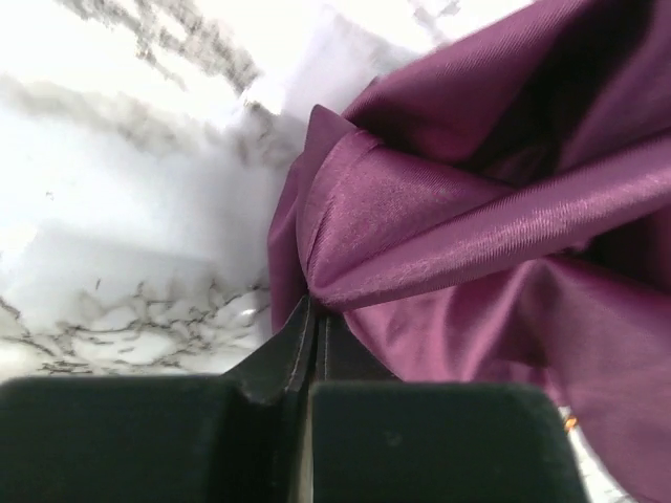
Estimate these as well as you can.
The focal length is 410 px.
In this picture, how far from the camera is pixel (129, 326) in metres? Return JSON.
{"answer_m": 0.145}
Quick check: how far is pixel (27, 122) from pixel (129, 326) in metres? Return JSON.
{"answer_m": 0.071}
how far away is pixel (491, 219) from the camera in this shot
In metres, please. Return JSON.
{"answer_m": 0.101}
